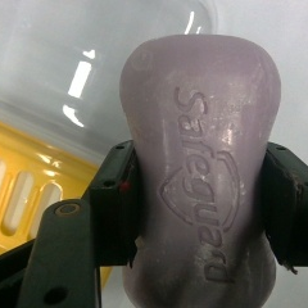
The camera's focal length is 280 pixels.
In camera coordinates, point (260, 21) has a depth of 14.4 cm.
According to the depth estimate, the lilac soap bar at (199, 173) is 7.8 cm from the camera.
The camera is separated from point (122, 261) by 7.9 cm.
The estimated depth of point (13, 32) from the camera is 16.1 cm.
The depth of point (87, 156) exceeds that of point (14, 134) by 2.9 cm.
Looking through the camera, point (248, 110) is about 7.7 cm away.
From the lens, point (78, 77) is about 16.1 cm away.
